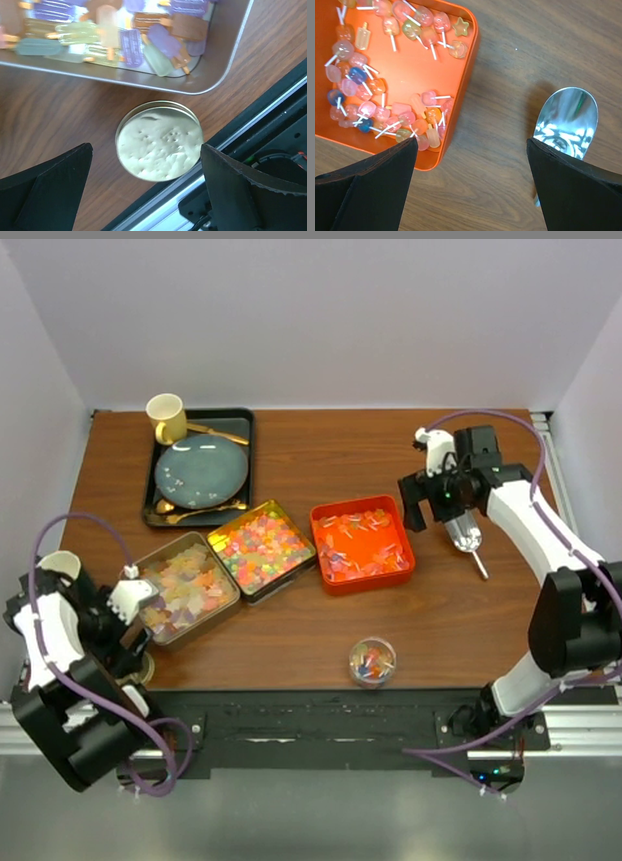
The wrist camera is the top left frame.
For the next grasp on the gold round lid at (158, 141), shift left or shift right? right
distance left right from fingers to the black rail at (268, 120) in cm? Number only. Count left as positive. -12.2
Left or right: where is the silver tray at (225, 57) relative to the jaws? right
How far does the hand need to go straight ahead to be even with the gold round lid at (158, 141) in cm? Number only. 1.7
